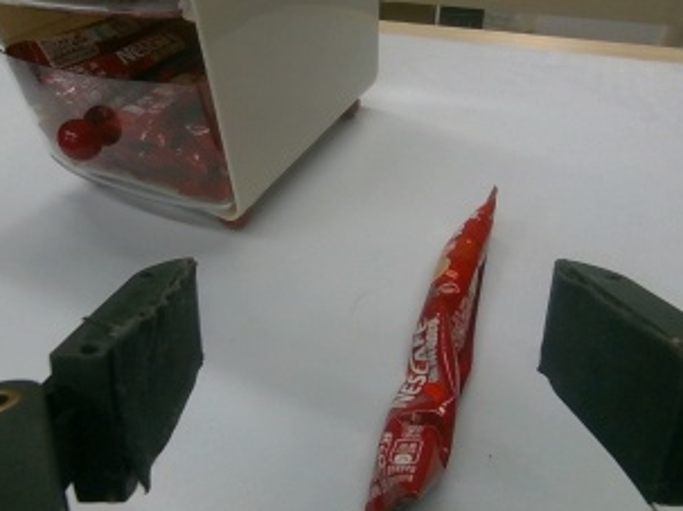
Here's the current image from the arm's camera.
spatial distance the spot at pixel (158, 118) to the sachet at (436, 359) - 144 millimetres.
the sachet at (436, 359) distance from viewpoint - 168 millimetres.
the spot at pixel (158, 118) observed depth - 197 millimetres.
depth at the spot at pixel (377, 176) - 269 millimetres.
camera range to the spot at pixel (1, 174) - 287 millimetres.
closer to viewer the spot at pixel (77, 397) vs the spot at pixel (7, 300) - The spot at pixel (77, 397).
